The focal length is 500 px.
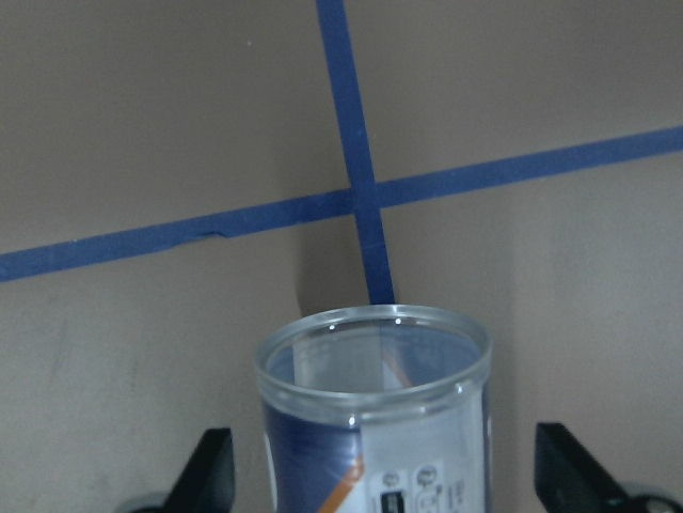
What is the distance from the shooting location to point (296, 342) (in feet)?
0.643

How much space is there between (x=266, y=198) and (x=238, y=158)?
0.058 feet

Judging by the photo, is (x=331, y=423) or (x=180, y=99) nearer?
(x=331, y=423)

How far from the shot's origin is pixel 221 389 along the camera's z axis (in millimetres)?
199

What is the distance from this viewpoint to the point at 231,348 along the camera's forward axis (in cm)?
19.7

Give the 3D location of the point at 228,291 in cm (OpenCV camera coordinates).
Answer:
(-4.5, 1.3, 19.3)

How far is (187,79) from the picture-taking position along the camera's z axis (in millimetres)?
178

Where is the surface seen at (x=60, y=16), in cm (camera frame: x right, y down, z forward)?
(-9.7, -8.2, 16.9)

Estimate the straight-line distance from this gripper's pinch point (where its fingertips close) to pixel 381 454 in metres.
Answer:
0.031

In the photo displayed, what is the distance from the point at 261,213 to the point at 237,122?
3.4cm

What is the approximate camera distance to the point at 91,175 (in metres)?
0.180

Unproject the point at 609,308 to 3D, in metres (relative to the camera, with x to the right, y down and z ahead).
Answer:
(0.115, 0.022, 0.214)

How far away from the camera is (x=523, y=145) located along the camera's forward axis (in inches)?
7.76

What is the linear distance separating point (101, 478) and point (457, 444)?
14.9 centimetres

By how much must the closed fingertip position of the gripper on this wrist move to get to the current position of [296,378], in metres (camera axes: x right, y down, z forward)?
(-0.030, -0.010, 0.034)

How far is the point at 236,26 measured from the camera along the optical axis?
0.177 meters

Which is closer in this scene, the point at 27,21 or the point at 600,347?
the point at 27,21

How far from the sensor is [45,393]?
0.191m

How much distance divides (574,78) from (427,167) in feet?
0.223

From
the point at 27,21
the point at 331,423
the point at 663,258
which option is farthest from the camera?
the point at 663,258

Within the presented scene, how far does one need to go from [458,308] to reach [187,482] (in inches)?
4.99

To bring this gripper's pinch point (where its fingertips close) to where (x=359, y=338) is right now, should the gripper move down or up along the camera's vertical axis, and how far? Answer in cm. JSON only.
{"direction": "up", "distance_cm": 2.5}

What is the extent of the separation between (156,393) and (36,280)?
2.42 inches

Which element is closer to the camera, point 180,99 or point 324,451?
point 324,451

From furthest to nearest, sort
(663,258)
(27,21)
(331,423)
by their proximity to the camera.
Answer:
(663,258) → (27,21) → (331,423)

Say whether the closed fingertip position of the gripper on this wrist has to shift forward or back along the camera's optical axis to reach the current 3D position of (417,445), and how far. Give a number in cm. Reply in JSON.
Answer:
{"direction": "back", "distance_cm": 3.0}

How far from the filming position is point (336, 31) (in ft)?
0.595
